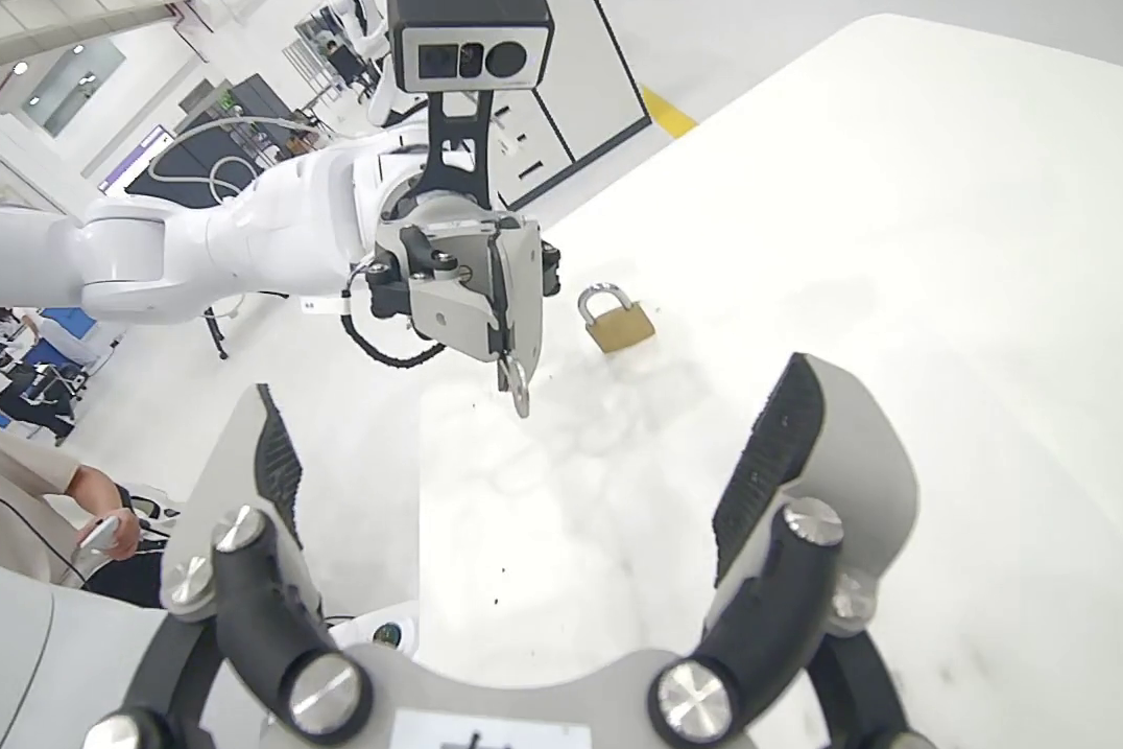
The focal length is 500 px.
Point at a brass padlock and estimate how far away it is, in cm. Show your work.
Position in the image: (626, 326)
Edge pixels: (588, 332), (635, 302)
Size in the image = sqrt((635 - 588)^2 + (332 - 302)^2) = 56 px
Real size ≈ 4.3 cm
Distance = focal length * real size / size in the image = 500 * 4.3 / 56 = 38.4 cm
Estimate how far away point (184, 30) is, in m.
5.54
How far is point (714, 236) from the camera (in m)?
0.41
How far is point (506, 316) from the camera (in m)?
0.20
